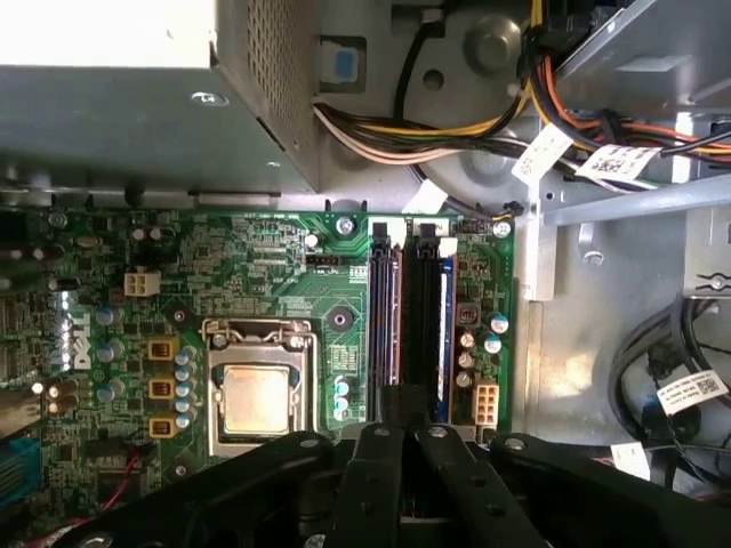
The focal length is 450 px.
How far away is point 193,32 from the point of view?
2.51 inches

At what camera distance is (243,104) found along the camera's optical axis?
0.082 m

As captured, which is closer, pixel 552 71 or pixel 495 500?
pixel 495 500

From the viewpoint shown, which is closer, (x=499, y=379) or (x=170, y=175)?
(x=170, y=175)

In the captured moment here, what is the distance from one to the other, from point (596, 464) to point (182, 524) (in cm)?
8.6

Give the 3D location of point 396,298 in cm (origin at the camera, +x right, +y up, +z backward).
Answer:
(1.3, -0.8, -19.5)

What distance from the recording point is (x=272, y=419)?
209mm

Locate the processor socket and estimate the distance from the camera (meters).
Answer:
(254, 397), 0.208 meters

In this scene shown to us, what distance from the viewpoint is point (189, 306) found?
8.23 inches

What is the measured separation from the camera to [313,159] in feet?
0.629

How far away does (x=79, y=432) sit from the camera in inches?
8.41

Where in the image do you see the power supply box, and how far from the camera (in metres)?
(127, 93), 0.076 metres

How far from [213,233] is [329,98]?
0.273ft

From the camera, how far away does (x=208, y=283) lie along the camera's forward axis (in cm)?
20.9

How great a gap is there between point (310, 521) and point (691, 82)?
0.195 m

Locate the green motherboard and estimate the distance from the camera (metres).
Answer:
(275, 275), 0.209 metres

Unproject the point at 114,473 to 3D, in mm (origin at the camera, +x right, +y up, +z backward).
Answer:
(-120, -93, -214)

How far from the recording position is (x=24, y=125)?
0.319 feet

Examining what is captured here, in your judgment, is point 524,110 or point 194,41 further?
point 524,110

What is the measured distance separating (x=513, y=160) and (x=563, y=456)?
0.503 feet
